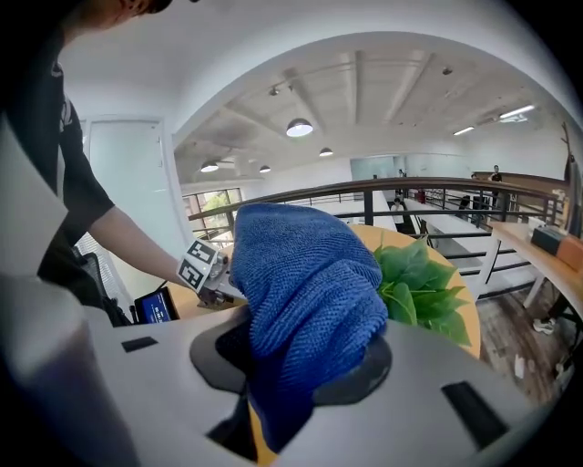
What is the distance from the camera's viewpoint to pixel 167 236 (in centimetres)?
132.6

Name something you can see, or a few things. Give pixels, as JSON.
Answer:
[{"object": "cloth", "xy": [305, 273]}]

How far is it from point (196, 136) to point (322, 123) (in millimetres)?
4454

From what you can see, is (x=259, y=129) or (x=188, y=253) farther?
(x=259, y=129)

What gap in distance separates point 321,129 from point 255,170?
334.5 cm

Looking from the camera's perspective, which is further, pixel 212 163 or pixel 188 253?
pixel 212 163

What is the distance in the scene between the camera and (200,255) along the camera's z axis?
0.819 feet

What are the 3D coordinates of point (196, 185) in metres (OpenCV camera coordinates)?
(-3.208, -1.628, 3.891)

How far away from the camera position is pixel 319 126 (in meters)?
4.544

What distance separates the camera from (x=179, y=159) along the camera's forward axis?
10.822ft

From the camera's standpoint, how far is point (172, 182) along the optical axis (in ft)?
4.487

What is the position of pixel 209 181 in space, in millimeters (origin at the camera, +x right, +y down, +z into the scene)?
(-2978, -1891, 4342)

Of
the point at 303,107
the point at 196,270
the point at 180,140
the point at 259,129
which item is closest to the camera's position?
the point at 196,270

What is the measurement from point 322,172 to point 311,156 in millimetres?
902

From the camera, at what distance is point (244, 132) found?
3864 millimetres

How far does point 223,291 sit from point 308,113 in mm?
5308

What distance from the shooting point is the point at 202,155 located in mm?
3939

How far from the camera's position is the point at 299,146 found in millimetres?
5460
